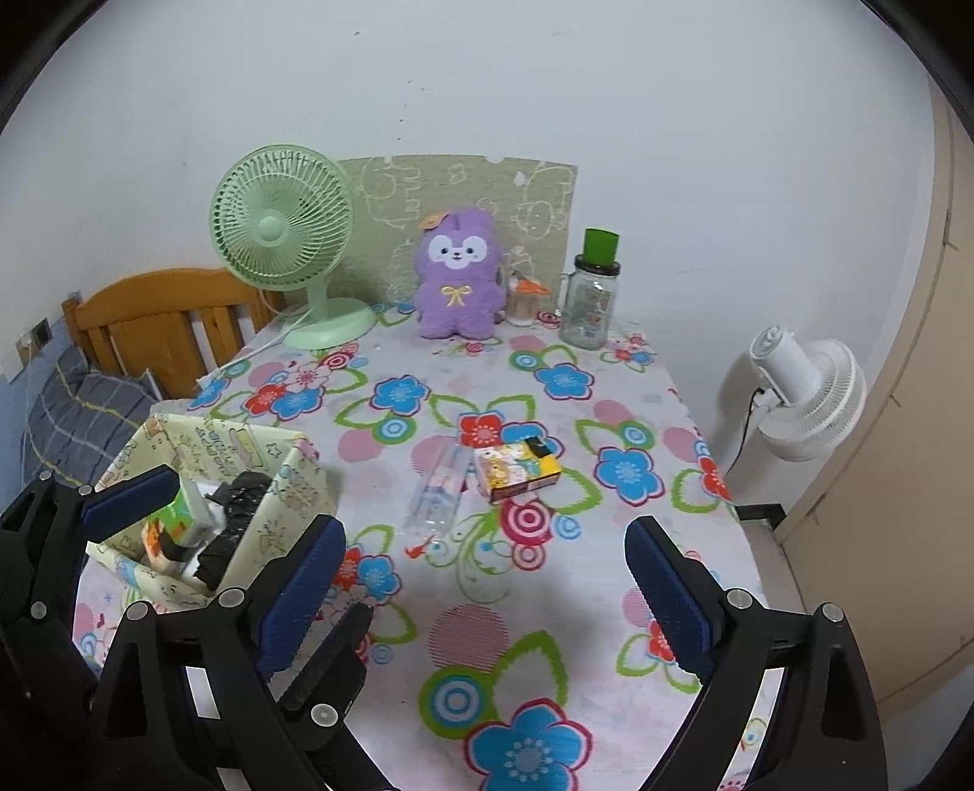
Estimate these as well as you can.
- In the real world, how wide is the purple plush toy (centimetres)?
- It's about 12.5 centimetres across.
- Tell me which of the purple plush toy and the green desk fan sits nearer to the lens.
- Looks like the green desk fan.
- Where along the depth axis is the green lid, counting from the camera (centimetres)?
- It's about 48.3 centimetres away.
